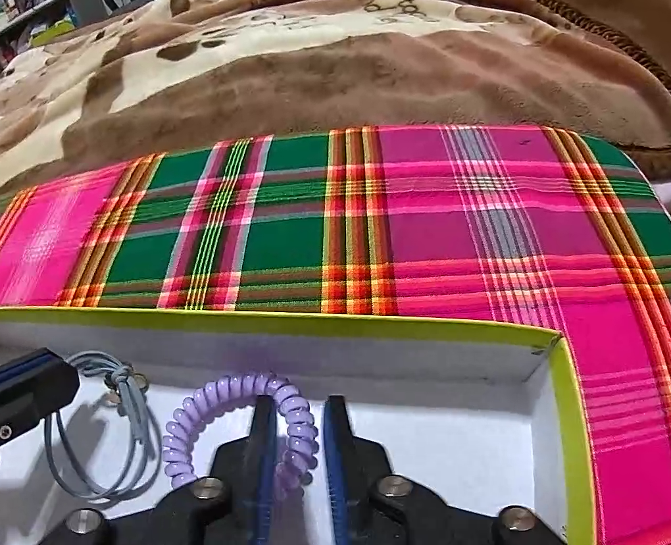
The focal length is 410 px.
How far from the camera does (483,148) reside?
0.746 ft

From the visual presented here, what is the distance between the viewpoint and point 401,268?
0.573 feet

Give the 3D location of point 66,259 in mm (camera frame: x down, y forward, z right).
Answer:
(-11, 204, -160)

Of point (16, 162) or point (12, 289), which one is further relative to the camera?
point (16, 162)

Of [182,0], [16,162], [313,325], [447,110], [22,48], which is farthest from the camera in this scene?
[22,48]

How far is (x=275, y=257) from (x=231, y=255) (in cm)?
2.2

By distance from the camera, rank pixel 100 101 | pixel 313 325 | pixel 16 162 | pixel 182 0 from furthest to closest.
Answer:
pixel 182 0
pixel 100 101
pixel 16 162
pixel 313 325

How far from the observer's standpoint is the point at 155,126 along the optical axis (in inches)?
16.49

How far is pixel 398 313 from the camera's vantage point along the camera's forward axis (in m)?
0.161

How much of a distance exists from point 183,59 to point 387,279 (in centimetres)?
55.8

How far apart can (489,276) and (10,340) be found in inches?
9.19

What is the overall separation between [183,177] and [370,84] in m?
0.286

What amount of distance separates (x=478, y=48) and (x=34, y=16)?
2344mm

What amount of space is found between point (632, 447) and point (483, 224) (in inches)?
4.80

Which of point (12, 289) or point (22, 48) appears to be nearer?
point (12, 289)

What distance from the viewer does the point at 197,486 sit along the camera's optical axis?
7.2 cm

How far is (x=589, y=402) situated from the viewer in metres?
0.127

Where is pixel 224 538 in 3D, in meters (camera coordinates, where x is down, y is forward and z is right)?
(0.050, 0.062, -0.020)

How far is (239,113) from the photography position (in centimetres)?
41.3

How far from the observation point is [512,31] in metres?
0.547

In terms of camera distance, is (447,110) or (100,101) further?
(100,101)

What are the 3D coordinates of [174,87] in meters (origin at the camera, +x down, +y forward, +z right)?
(-0.256, 0.478, -0.210)

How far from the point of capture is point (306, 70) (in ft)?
1.516
